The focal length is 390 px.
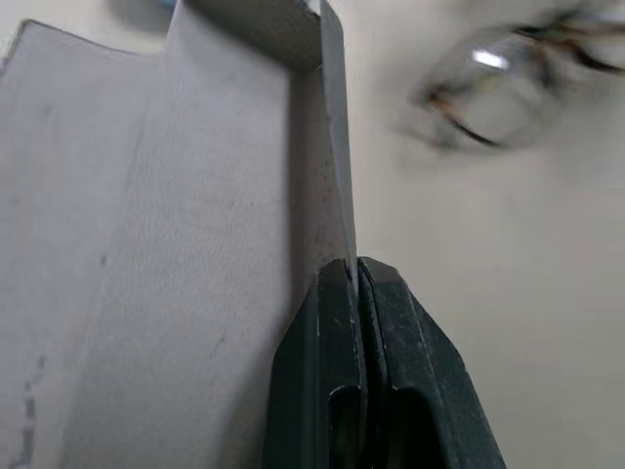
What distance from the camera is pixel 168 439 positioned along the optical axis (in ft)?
0.250

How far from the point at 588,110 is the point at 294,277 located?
14.7 cm

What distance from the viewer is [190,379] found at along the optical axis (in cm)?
8.3

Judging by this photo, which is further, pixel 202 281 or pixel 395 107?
pixel 395 107

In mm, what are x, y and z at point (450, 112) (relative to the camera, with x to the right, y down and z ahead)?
(62, -56, 172)

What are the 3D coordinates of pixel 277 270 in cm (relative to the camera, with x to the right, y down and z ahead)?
(-0.9, 0.9, 10.5)

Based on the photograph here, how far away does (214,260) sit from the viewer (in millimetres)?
101

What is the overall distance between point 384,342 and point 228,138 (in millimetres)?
88

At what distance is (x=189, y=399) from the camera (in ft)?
0.266

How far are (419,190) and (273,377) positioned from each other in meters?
0.114

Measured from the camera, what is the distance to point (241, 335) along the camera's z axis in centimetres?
9.2

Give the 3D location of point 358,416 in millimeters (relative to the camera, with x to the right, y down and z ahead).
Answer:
(7, 27, 59)

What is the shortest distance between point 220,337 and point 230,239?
1.08 inches

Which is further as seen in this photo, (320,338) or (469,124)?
(469,124)

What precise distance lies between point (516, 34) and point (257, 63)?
130mm

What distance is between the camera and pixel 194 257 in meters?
0.099

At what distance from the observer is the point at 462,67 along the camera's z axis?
18.3cm

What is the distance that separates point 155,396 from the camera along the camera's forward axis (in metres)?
0.079

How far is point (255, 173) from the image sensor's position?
0.123 meters

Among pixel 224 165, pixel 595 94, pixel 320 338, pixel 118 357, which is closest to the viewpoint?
pixel 320 338

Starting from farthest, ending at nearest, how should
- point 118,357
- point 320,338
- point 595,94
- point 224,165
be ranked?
point 595,94 → point 224,165 → point 118,357 → point 320,338

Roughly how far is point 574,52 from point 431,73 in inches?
2.50

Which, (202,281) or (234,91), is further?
(234,91)
